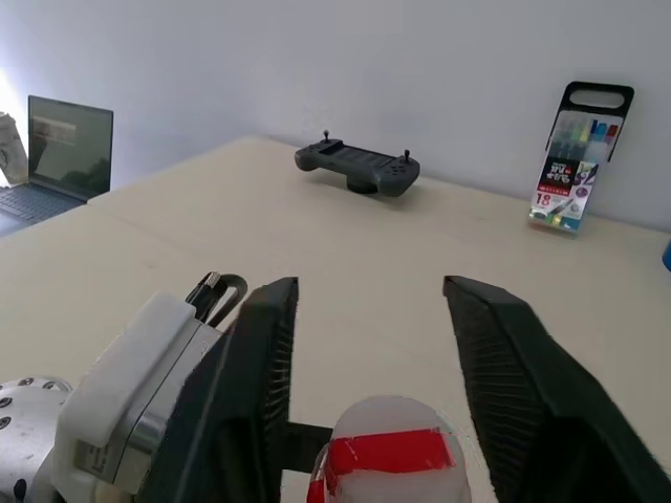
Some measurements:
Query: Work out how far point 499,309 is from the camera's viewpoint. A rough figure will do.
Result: Along the camera's viewing axis, point 499,309 is 3 inches out.
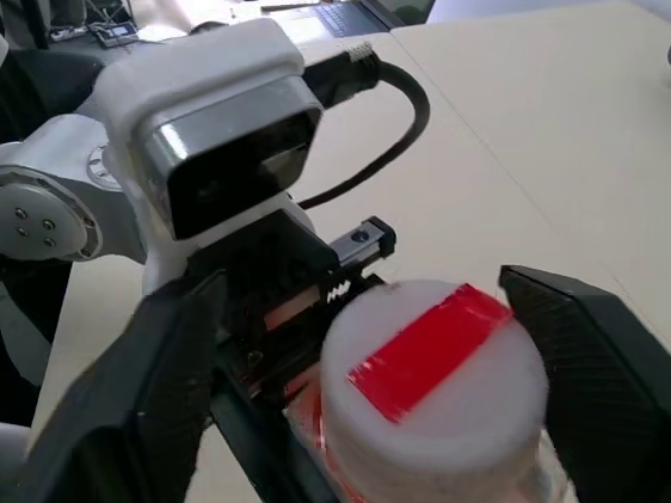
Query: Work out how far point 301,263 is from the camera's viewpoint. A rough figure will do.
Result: Along the camera's viewing axis, point 301,263 is 5 inches out.
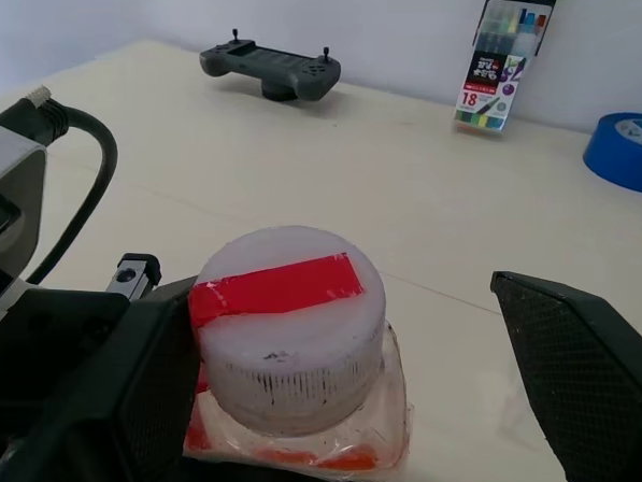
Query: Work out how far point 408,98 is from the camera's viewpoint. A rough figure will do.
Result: Along the camera's viewing axis, point 408,98 is 25 inches out.
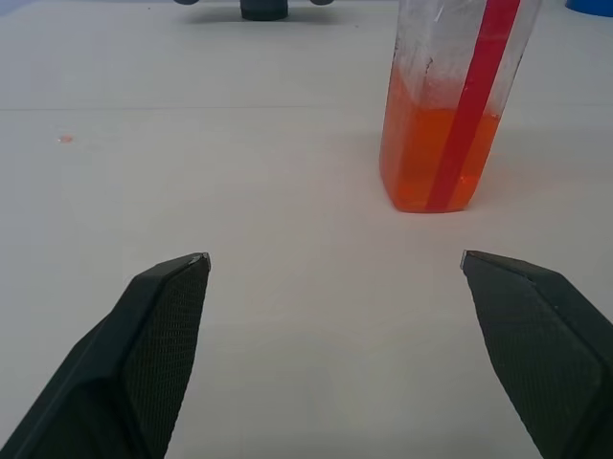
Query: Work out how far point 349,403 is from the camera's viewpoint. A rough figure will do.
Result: Along the camera's viewing axis, point 349,403 is 4 inches out.
